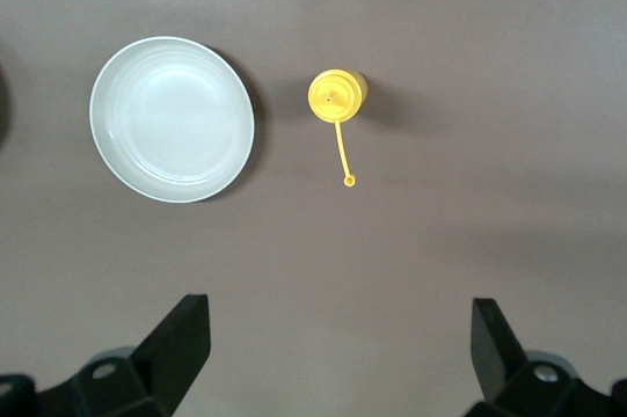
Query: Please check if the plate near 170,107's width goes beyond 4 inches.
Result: Yes.
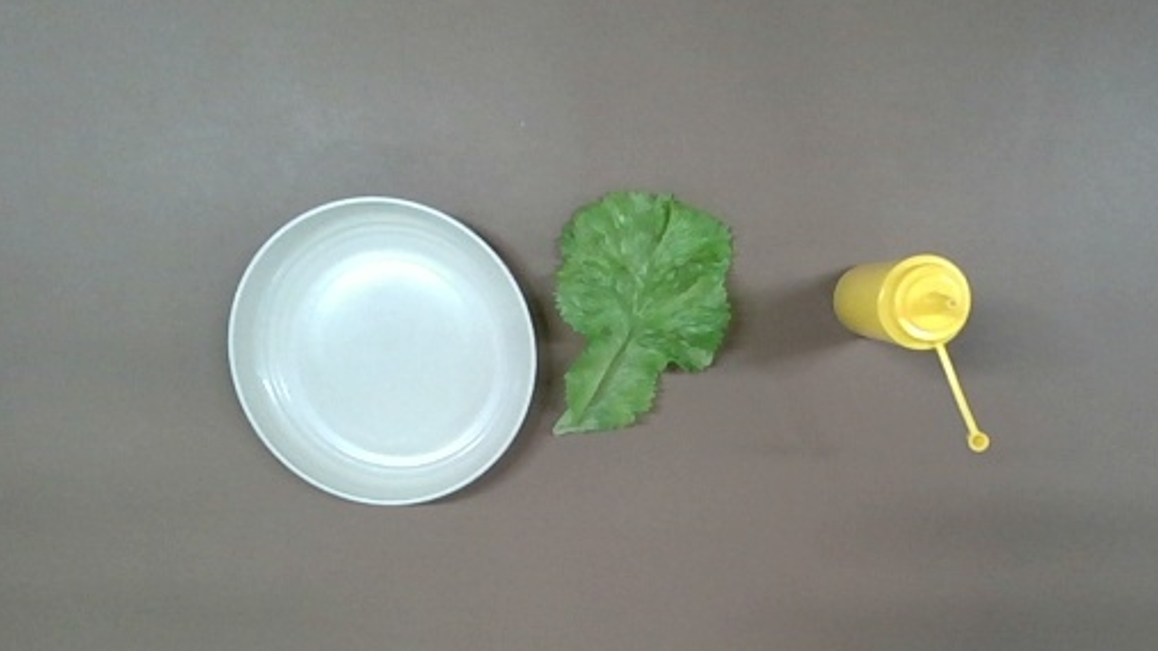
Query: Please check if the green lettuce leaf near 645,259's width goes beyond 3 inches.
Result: Yes.
